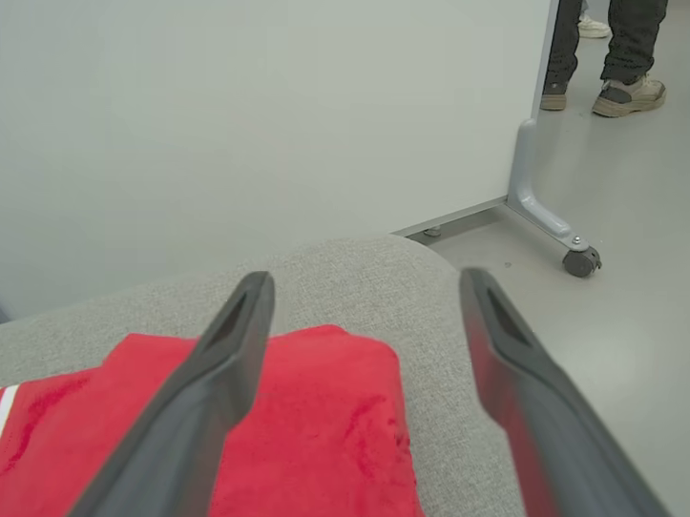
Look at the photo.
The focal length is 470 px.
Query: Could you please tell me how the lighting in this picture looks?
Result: Even and fairly soft.
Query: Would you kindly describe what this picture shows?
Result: Two dark gripper fingers reach over a red cloth on a grey, textured surface, with a pale panel on a wheeled stand behind it and someone's legs in the background.
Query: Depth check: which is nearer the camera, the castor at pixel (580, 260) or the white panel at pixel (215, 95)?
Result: white panel
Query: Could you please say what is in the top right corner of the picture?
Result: It is the lower legs and shoes of someone in dark trousers.
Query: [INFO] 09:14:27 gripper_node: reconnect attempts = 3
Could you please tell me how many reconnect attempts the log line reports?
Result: The log line reports 3 reconnect attempts.
